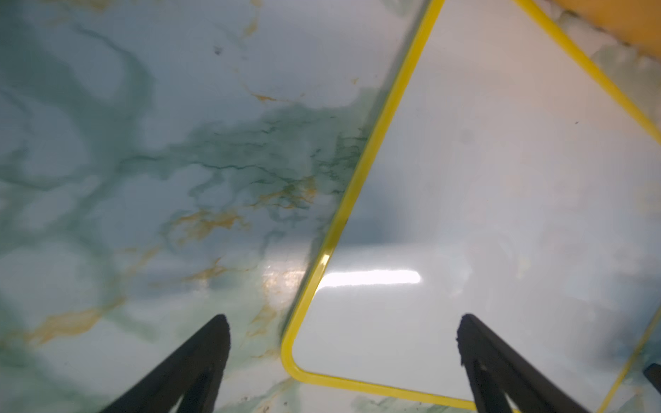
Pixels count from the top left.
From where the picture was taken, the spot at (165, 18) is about 8.5 centimeters away.
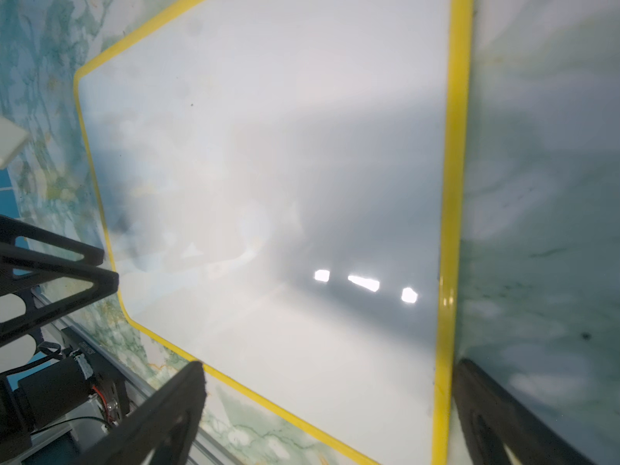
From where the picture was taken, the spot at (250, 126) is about 12.5 centimeters away.
